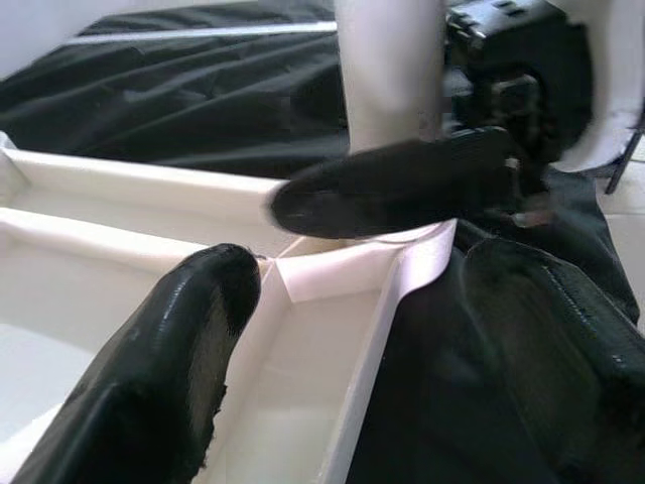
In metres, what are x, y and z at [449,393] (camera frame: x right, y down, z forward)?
(0.056, 0.070, 0.189)

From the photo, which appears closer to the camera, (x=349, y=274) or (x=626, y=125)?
(x=626, y=125)

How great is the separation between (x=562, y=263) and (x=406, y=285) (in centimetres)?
14.2

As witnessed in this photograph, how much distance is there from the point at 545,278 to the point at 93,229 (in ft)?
0.856

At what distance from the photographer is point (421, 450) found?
0.577 feet

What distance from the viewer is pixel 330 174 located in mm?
120

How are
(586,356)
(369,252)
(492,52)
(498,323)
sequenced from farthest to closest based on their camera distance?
(369,252) > (492,52) > (498,323) > (586,356)

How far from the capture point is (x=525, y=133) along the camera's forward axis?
0.122 metres

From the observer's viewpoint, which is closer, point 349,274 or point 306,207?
point 306,207

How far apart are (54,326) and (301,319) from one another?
0.149m

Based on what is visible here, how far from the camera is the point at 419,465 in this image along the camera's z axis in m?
0.172

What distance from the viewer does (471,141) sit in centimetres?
10.9

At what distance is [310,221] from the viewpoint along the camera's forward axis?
130 millimetres

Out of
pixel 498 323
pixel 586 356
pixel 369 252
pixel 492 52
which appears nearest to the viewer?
pixel 586 356

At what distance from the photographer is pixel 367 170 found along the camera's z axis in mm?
115

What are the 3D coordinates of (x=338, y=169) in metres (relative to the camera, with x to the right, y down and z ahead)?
(0.003, -0.021, 0.118)

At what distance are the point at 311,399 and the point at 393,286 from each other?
0.066m

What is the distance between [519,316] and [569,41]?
0.261 ft

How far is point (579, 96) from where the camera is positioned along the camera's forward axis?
0.373 ft

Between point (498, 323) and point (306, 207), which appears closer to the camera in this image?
point (498, 323)

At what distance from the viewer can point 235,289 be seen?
3.37 inches

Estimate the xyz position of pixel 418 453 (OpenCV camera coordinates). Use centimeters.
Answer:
(3.9, 9.1, 17.6)

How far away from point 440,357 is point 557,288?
0.474 feet
